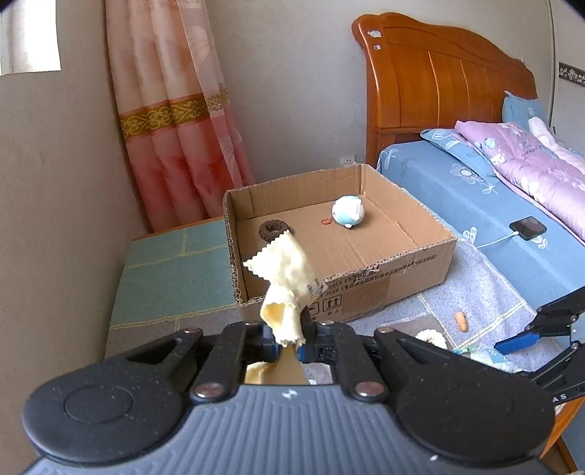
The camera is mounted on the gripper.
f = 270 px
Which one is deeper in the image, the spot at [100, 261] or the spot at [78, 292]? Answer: spot at [100, 261]
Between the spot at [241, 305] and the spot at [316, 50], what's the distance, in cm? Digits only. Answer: 111.3
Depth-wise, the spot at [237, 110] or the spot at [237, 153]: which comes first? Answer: spot at [237, 153]
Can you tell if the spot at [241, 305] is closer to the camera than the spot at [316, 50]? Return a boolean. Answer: true
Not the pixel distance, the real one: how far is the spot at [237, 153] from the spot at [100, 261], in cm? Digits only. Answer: 57.8
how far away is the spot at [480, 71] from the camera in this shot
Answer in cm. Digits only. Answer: 99.5
